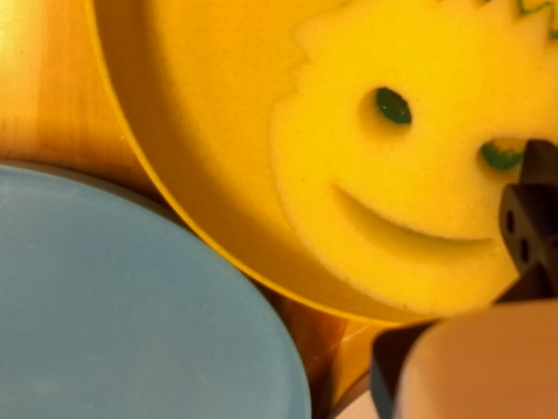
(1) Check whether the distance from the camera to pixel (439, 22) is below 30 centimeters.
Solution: Yep
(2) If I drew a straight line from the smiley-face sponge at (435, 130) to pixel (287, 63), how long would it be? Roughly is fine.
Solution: Around 7 centimeters.
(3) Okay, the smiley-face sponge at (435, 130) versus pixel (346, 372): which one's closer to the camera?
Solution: The smiley-face sponge at (435, 130) is nearer.
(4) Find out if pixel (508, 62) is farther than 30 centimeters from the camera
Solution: Nope
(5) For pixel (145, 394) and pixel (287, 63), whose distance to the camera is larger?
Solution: That would be pixel (145, 394).
